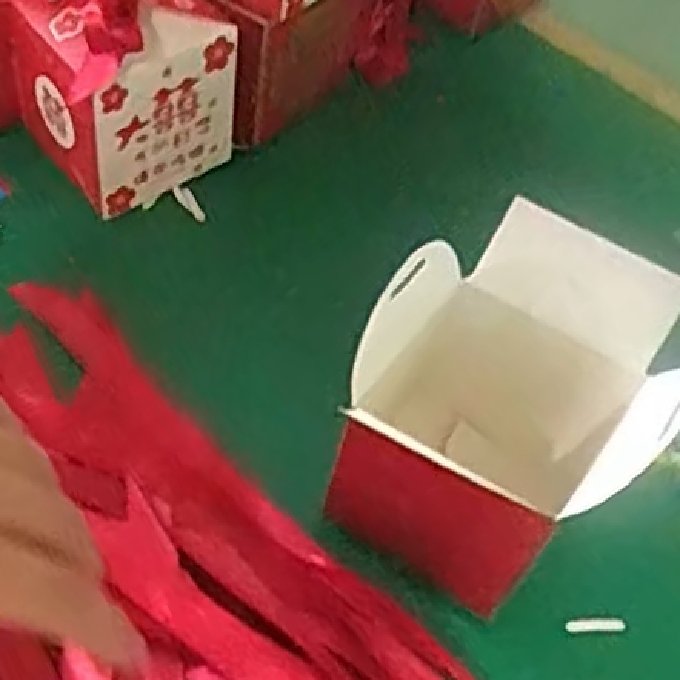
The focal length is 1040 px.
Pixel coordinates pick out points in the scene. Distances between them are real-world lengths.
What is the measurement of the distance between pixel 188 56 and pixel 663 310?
9.44 inches

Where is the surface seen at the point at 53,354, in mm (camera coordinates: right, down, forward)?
(-132, 7, 463)

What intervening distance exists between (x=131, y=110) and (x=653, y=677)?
0.330 metres

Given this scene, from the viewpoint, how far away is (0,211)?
518mm

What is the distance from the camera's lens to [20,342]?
461 millimetres

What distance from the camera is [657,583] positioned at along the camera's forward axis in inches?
17.65

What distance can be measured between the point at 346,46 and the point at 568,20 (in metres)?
0.173

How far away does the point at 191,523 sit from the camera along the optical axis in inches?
16.27

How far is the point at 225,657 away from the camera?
1.177 feet

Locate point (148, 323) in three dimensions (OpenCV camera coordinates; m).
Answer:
(-0.108, -0.009, 0.575)

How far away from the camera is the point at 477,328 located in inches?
17.45

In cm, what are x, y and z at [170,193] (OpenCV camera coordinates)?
(-9.1, -7.8, 54.3)

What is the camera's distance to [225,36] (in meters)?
0.493

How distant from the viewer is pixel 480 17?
662 millimetres

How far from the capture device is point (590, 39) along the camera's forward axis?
0.708 m
